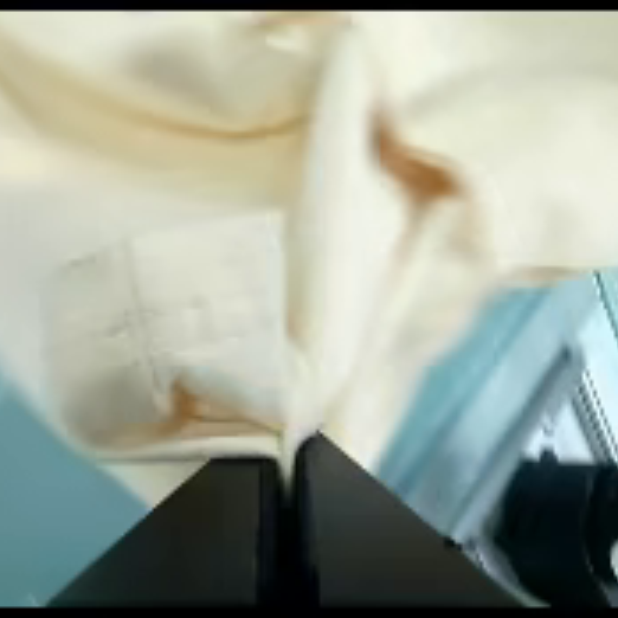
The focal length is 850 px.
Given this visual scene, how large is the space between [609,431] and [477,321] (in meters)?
0.238

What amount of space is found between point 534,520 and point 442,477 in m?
0.079

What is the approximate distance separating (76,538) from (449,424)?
32.5 centimetres

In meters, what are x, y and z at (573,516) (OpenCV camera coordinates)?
(0.194, 0.153, 0.628)

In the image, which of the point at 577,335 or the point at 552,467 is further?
the point at 577,335

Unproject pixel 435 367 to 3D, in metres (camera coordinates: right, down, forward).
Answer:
(0.096, 0.045, 0.651)

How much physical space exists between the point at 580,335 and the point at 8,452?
580 mm

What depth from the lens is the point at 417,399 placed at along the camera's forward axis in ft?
2.075

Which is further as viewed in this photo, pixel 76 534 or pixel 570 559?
pixel 570 559

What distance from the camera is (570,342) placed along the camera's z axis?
80.2 cm

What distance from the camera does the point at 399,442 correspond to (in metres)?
0.614

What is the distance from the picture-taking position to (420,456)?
2.069ft

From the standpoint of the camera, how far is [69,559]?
0.423 m

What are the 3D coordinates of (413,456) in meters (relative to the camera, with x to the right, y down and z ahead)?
(0.077, 0.108, 0.626)

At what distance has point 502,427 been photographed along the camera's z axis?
71.2 centimetres

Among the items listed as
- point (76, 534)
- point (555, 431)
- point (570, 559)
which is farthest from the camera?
point (555, 431)

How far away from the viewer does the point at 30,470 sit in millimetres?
410

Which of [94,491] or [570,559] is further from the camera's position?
[570,559]

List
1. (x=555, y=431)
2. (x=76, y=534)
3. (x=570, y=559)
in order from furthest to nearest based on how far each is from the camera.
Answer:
(x=555, y=431)
(x=570, y=559)
(x=76, y=534)

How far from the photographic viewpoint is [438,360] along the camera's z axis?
25.74 inches

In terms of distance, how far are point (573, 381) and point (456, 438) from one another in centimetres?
18.4

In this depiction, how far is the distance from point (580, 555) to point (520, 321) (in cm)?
21.0

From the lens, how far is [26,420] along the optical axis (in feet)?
1.340
